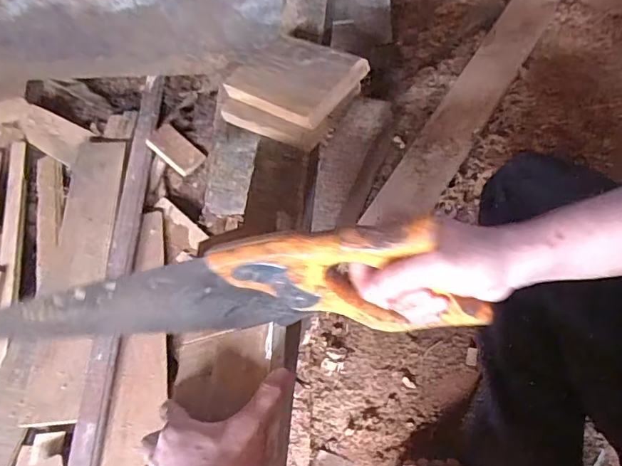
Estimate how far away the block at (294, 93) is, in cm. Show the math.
Edges: (230, 71), (342, 108)
Real size ~ 13.8 cm
Apparent size = sqrt((342 - 230)**2 + (108 - 71)**2) = 118 px
Focal length ~ 510 px
Depth = focal length * real size / apparent size = 510 * 13.8 / 118 = 59.6 cm
